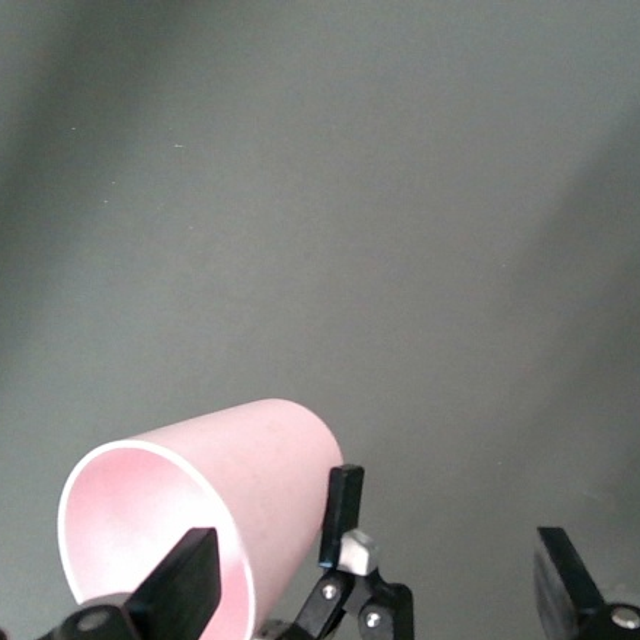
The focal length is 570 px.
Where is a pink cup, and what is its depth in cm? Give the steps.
Pixel: (243, 472)
Edges: (91, 451), (291, 576)
Span in the image = sqrt((291 - 91)**2 + (576 - 451)**2) = 236 px
True span ~ 8.9 cm
Depth = focal length * true span / span in the image = 570 * 8.9 / 236 = 21.5 cm
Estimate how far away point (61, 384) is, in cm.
66.7
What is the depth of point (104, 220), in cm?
59.4
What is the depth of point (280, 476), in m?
0.21
